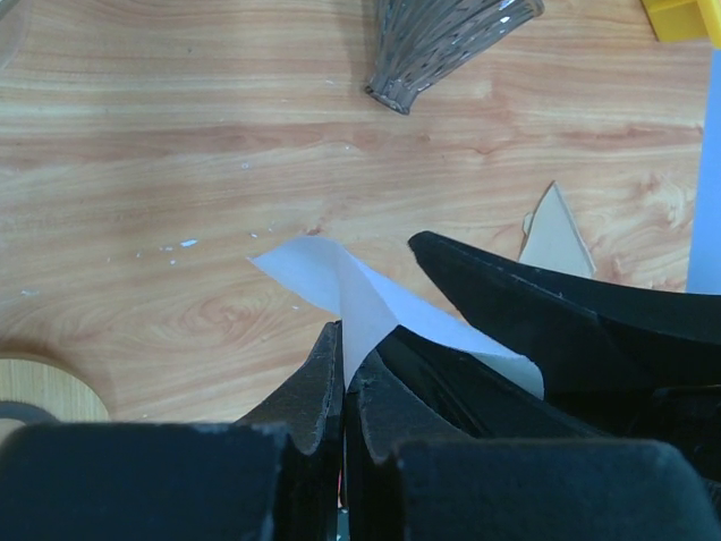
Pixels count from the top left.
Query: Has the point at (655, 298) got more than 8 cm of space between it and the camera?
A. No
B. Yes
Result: B
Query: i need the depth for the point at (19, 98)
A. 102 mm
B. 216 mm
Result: B
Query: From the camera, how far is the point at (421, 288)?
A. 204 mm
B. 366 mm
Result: B
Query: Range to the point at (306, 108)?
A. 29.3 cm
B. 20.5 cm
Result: A
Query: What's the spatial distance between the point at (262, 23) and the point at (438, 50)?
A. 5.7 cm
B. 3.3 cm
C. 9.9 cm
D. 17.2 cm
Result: C
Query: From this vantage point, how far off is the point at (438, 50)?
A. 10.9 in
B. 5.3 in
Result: A
